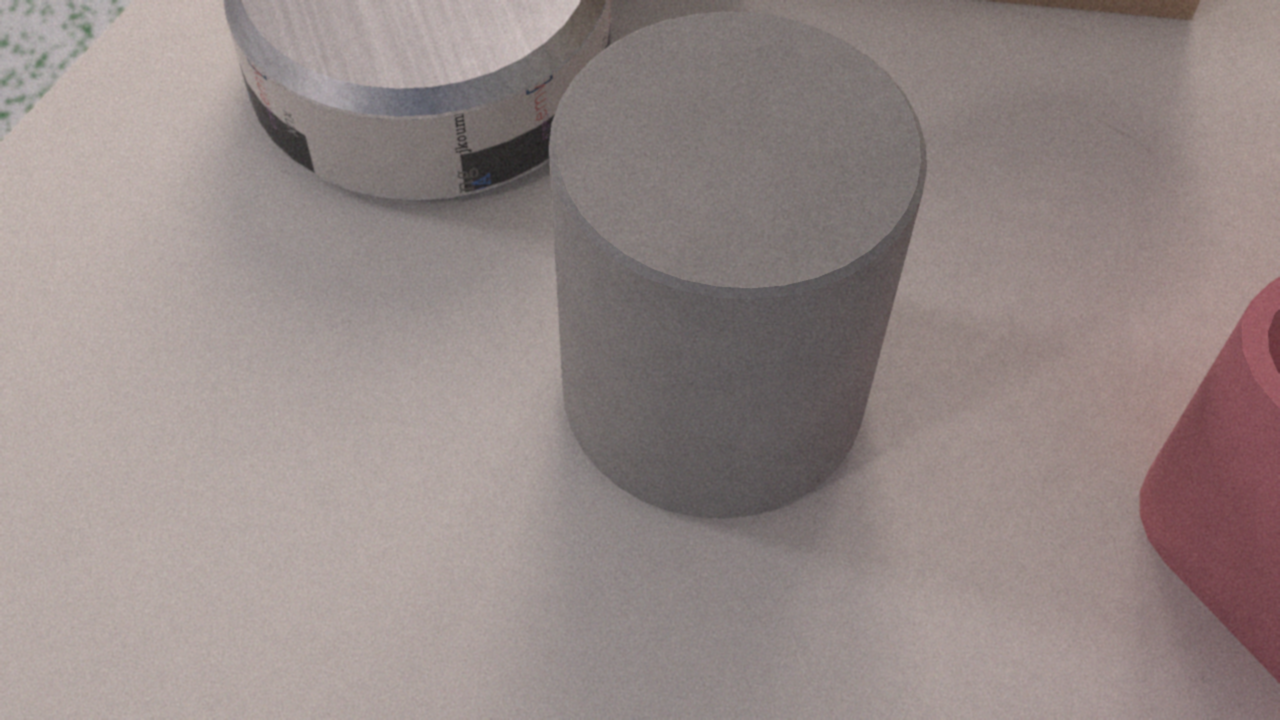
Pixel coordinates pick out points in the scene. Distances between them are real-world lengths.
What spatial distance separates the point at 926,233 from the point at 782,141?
0.10 metres

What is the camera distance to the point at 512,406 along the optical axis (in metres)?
0.31

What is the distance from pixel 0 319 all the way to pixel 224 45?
0.09 m

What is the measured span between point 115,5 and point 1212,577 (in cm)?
124.9

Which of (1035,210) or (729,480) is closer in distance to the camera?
(729,480)

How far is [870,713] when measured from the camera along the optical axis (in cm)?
27.4

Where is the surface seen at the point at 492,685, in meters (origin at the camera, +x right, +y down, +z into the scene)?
(-0.027, 0.059, 0.276)

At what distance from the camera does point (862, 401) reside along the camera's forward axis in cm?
28.6

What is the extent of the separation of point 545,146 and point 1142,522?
0.15 metres

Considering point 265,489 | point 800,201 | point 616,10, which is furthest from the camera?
point 616,10

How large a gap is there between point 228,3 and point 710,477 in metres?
0.15

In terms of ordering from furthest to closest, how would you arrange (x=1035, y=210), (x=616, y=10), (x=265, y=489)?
1. (x=616, y=10)
2. (x=1035, y=210)
3. (x=265, y=489)

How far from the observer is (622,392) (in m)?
0.27

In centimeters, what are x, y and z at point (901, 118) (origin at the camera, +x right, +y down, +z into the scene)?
(4.4, -4.0, 25.1)

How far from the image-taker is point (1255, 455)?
0.828 feet

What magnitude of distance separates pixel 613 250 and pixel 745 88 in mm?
41

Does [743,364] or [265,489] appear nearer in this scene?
[743,364]

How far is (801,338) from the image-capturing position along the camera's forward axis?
0.801 ft

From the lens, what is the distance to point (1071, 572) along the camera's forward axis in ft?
0.95

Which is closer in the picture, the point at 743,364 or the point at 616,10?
the point at 743,364

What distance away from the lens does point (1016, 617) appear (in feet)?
0.93

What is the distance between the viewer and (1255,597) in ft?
0.89

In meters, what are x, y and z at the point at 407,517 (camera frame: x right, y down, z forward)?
(-0.045, 0.031, 0.294)
